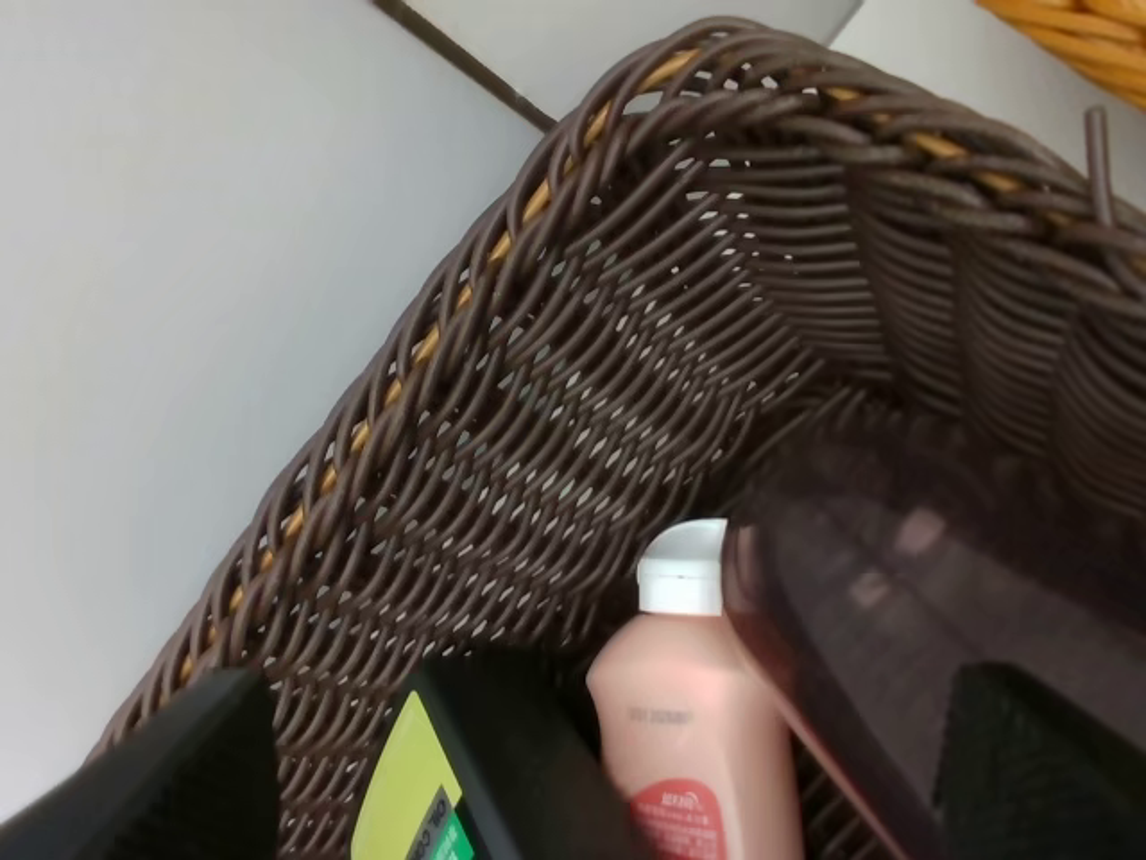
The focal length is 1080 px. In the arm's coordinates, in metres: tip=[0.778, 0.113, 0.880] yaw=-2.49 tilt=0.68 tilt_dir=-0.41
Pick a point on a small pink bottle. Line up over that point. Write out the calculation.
Small pink bottle: at (690, 735)
Where the gripper would land: (791, 668)
Gap right in the image ≈ -0.020 m
Gap up in the image ≈ -0.013 m
Image right, in the arm's axes = (cos(yaw), sin(yaw)) = (cos(-2.49), sin(-2.49)) = (-0.795, -0.606)
Image up, in the arm's axes = (-sin(yaw), cos(yaw)) = (0.606, -0.795)
Move = gap right × image right + gap up × image up = -0.020 × (-0.795, -0.606) + (-0.013) × (0.606, -0.795) = (0.008, 0.022) m
New position = tip + move = (0.778, 0.113) + (0.008, 0.022) = (0.786, 0.135) m
Length of the move = √(0.008² + 0.022²) = 0.023 m
Lined up already (within 0.02 m)? 0.023 ≥ 0.02, so no
